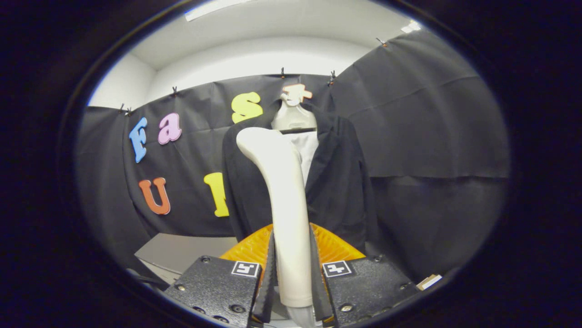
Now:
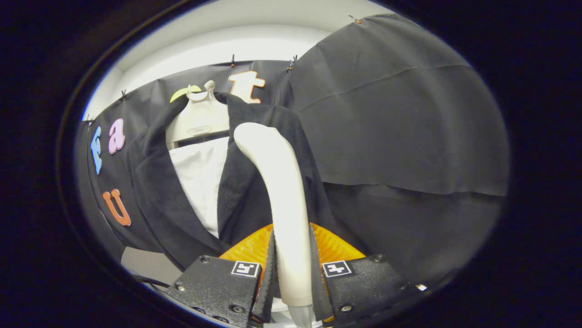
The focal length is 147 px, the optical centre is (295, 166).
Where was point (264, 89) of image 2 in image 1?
[311, 100]
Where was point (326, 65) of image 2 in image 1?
[362, 83]
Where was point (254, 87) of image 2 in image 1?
[304, 98]
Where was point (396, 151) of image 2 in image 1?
[414, 149]
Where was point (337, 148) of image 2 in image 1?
[374, 149]
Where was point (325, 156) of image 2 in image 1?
[364, 155]
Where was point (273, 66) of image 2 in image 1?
[316, 80]
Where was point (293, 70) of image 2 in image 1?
[334, 85]
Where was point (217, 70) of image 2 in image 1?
[270, 81]
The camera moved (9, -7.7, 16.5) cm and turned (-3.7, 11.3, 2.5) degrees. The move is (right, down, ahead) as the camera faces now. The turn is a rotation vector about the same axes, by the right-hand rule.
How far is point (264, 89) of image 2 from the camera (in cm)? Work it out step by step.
Match in image 1: (311, 100)
Lens distortion: too large to triangulate
Depth by eye ≈ 72.1 cm
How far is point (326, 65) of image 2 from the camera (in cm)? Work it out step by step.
Match in image 1: (362, 83)
Lens distortion: too large to triangulate
Depth by eye ≈ 46.0 cm
